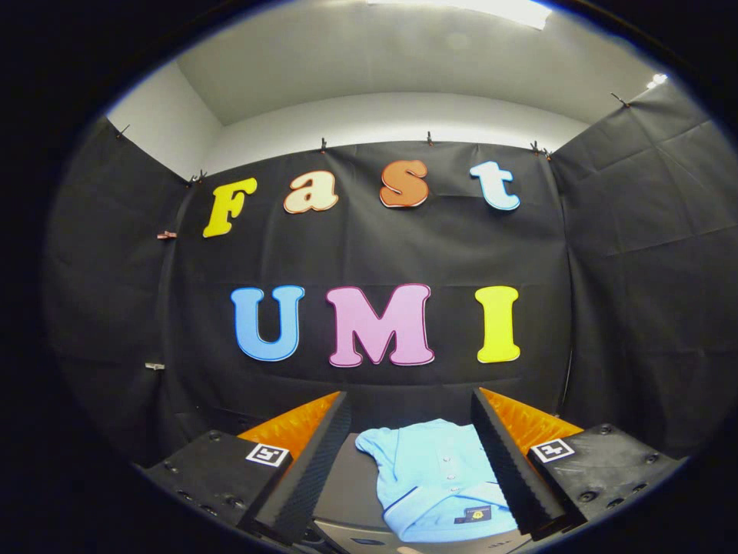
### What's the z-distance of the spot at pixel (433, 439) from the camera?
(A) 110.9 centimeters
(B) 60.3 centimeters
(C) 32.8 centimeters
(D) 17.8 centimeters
C

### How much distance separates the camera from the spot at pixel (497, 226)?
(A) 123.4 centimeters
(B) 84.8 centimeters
B

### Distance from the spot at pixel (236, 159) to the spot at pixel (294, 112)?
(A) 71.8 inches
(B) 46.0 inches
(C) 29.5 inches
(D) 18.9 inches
C

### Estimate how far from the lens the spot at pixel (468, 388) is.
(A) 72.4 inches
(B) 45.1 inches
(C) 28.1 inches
C

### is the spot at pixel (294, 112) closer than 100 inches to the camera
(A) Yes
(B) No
A

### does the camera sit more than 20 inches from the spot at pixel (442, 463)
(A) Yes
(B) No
B

